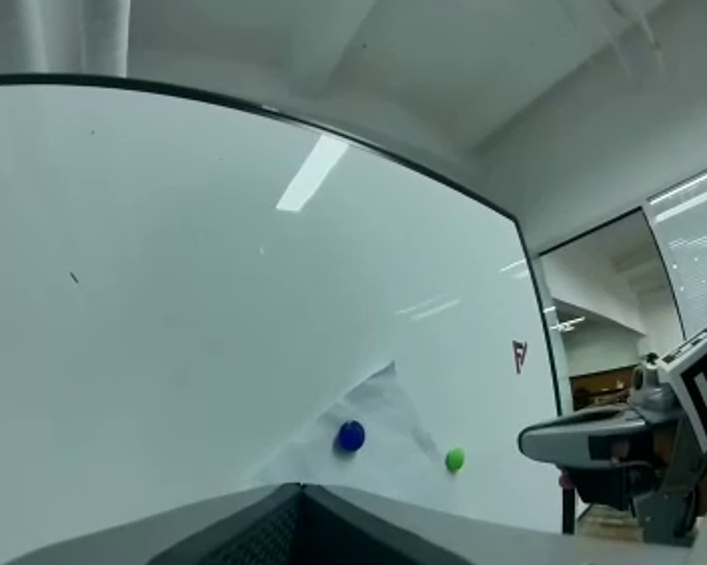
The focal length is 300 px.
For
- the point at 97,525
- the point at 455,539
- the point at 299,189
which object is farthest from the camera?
the point at 299,189

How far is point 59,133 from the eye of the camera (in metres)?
0.213

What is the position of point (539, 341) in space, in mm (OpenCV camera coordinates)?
(387, 108, 582)

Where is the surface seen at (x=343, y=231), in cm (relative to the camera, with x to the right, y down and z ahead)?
(-1.1, -6.1, 36.6)

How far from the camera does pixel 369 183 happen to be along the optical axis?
1.421 ft

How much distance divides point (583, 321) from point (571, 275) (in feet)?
1.980

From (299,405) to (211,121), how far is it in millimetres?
336

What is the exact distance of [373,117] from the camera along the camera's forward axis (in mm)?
2206

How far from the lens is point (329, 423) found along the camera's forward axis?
261 millimetres

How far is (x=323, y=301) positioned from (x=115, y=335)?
197mm

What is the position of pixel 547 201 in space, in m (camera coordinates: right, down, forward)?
(1.649, -0.725, 2.443)

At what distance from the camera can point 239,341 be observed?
0.244 meters

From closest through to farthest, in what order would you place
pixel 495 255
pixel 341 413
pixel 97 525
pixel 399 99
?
1. pixel 97 525
2. pixel 341 413
3. pixel 495 255
4. pixel 399 99

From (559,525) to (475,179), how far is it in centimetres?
279.7

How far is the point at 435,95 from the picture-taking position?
90.35 inches

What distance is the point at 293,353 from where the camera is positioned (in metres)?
0.268

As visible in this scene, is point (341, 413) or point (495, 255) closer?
point (341, 413)

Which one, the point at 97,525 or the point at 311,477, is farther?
the point at 311,477

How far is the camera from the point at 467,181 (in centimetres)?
263.8

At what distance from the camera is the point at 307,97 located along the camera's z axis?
6.227 feet

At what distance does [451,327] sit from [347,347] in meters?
0.182

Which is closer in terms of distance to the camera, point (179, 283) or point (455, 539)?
point (455, 539)

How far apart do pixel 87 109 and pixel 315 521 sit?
420mm
